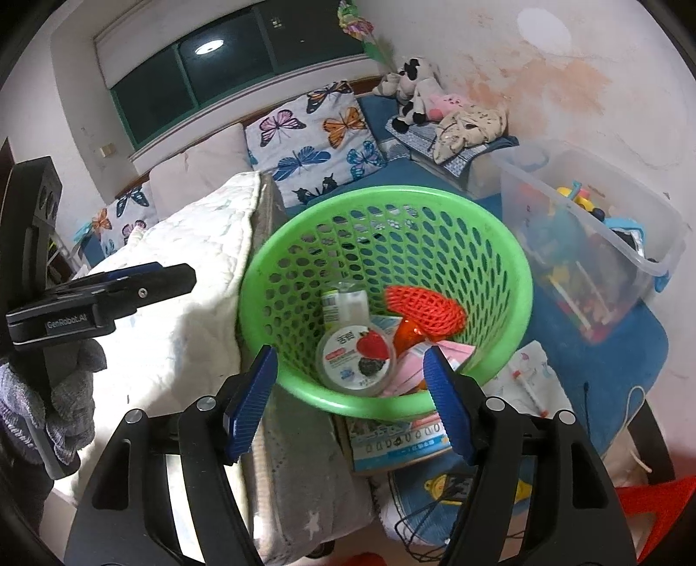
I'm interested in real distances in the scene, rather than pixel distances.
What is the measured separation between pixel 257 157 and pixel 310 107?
0.332 metres

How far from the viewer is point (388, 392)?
0.901ft

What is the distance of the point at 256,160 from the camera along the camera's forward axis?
1.076 metres

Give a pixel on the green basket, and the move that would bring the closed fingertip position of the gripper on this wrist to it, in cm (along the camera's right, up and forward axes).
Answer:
(513, 278), offset (14.0, 3.8, 7.2)

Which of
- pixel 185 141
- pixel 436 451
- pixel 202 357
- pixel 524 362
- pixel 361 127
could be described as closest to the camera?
pixel 202 357

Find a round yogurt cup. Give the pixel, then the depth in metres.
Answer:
(356, 356), 0.288 metres

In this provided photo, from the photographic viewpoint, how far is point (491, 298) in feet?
0.835

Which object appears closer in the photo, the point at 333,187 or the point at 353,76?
the point at 333,187

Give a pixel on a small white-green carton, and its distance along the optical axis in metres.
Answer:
(343, 304), 0.335 metres

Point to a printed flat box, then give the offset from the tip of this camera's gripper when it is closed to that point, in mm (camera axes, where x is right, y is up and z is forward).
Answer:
(396, 443), offset (65, -200, 204)

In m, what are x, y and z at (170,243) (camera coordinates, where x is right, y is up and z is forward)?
(-0.352, 0.073, 0.438)

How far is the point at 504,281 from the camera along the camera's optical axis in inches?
8.82

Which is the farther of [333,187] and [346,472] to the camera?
[333,187]

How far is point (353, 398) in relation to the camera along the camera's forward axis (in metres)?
0.158

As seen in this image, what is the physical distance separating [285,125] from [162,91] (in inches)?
58.49

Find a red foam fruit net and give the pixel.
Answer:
(424, 313)

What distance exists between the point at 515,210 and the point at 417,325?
0.370 m

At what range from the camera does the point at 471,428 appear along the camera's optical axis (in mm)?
64

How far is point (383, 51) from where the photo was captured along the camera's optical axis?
1.144m

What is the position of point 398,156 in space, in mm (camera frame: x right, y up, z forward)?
(242, 627, 1238)

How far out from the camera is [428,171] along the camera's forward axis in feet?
3.497

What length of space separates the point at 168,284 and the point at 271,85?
6.569 feet
